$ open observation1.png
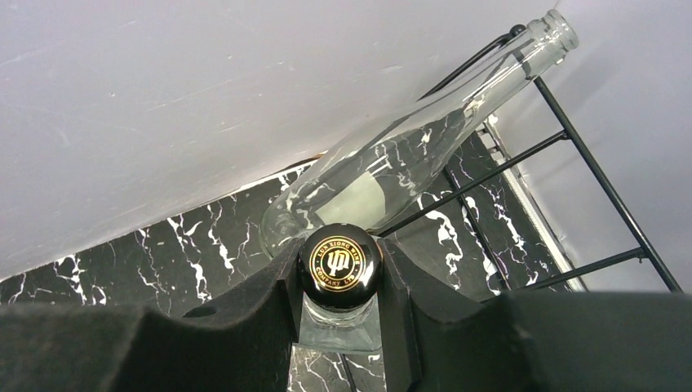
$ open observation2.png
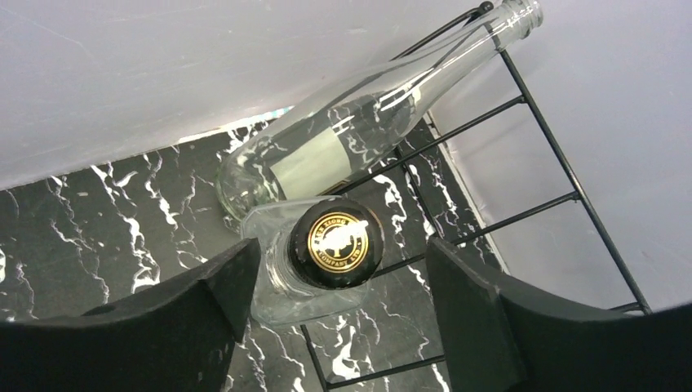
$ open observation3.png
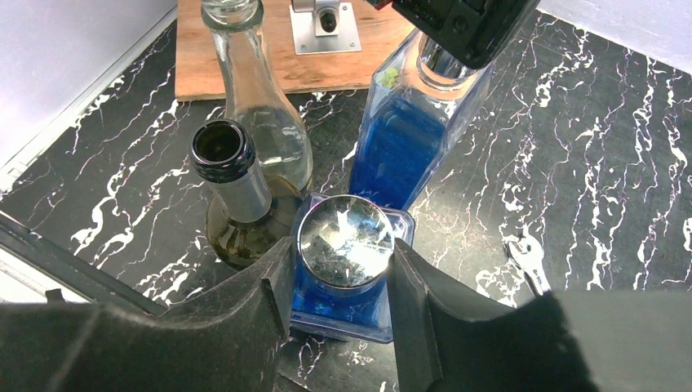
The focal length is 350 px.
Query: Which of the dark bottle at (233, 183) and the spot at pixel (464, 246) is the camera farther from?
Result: The spot at pixel (464, 246).
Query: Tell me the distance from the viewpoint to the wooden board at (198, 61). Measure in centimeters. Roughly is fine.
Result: Around 51 centimetres.
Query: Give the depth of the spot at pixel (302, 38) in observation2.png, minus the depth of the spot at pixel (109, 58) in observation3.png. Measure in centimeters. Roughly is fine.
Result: -17 centimetres.
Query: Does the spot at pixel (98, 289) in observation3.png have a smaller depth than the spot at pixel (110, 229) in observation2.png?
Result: No.
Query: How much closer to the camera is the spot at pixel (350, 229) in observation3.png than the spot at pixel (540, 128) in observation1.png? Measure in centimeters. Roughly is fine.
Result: 29 centimetres.
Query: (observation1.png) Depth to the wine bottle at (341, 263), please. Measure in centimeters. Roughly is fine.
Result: Around 12 centimetres.
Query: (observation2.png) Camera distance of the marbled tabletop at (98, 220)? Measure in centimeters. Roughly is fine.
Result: Around 34 centimetres.
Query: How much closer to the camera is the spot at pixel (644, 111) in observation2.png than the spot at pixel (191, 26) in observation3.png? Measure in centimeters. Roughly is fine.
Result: 23 centimetres.
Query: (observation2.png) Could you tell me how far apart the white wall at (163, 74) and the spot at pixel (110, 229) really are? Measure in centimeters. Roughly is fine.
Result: Around 16 centimetres.
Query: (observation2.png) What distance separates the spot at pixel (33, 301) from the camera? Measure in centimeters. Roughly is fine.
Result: Around 31 centimetres.
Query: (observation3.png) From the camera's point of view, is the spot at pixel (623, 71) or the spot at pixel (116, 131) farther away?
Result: The spot at pixel (623, 71).
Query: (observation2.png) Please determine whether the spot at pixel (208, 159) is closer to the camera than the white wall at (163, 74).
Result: No.
